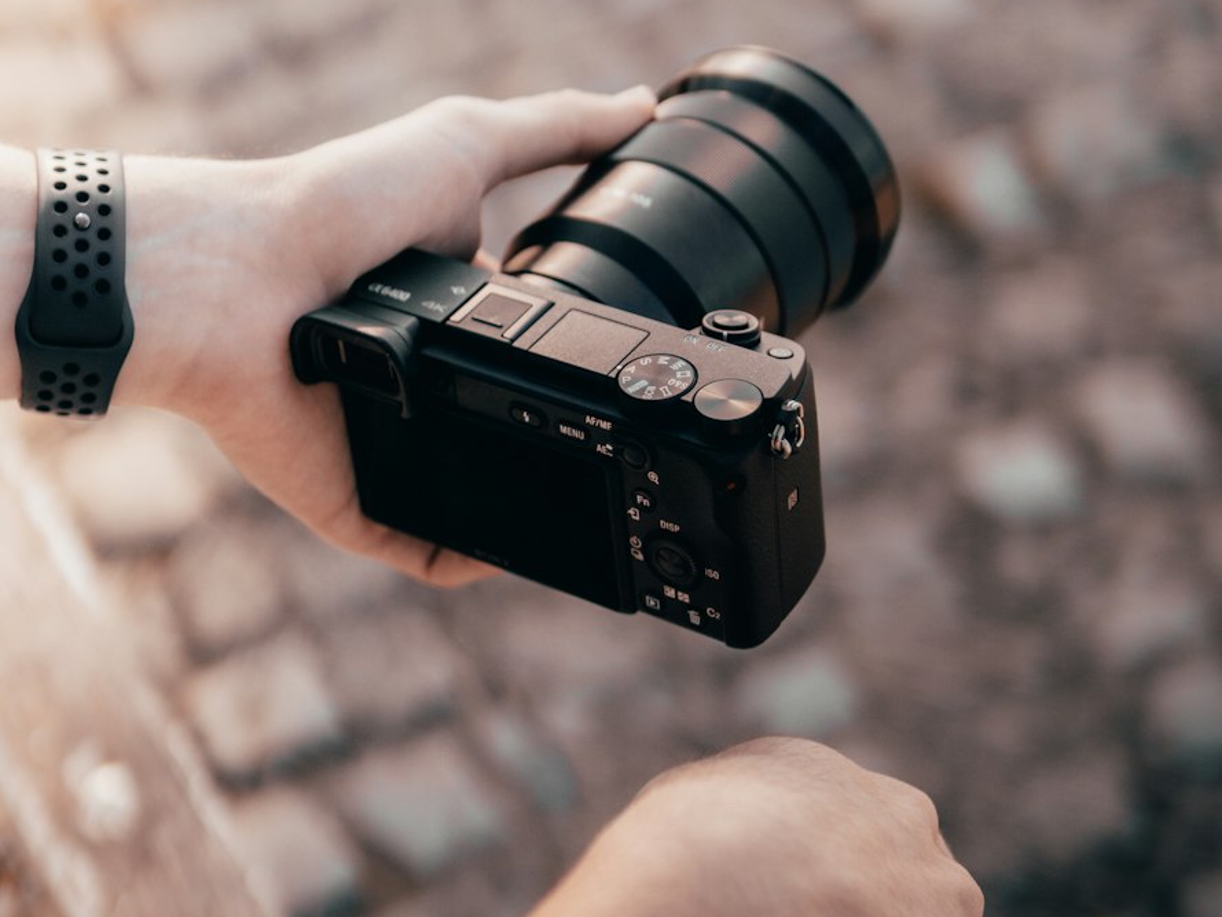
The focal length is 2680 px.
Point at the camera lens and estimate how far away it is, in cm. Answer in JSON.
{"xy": [727, 202], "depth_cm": 65.6}
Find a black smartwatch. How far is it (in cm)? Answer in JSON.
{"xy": [74, 285], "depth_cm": 63.4}
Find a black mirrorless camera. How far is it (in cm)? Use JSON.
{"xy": [631, 359], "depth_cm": 59.2}
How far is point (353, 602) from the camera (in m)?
0.73
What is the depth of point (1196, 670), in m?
0.69
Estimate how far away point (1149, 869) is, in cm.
65.6
